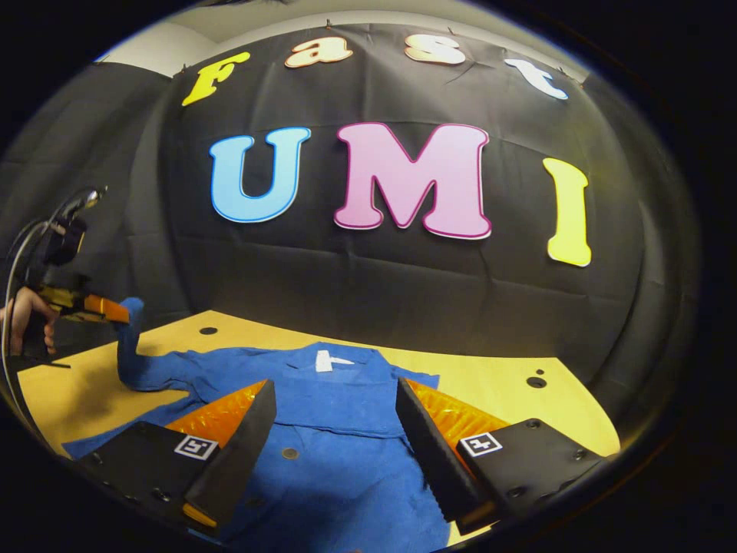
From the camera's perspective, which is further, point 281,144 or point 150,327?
point 150,327

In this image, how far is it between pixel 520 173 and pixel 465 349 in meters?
0.521

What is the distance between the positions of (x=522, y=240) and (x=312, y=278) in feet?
1.753

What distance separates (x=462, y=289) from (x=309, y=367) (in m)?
0.393

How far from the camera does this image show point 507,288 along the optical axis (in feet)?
1.731

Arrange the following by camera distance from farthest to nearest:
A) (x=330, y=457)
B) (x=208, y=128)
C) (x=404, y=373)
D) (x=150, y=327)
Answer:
(x=150, y=327) > (x=208, y=128) > (x=404, y=373) > (x=330, y=457)

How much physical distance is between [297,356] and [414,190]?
48.9 centimetres

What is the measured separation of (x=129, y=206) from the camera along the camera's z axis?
517 millimetres

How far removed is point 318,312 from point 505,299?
19.13 inches

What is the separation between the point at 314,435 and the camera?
25.6 cm

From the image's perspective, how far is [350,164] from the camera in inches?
20.95

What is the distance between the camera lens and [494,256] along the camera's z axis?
1.695 feet

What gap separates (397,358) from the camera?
1.854ft

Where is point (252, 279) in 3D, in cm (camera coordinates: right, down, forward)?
(-33.3, 0.7, 65.2)

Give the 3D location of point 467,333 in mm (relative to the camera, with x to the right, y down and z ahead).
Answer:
(254, 160, 576)

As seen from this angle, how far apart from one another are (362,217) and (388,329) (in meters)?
0.320

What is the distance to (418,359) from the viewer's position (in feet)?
1.854

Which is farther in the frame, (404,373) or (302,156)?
(302,156)

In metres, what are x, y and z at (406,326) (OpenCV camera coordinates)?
(0.098, 0.139, 0.602)

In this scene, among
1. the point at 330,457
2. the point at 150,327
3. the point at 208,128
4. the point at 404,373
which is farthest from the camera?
the point at 150,327

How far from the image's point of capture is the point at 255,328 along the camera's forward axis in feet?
2.101

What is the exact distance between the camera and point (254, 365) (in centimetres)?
43.8
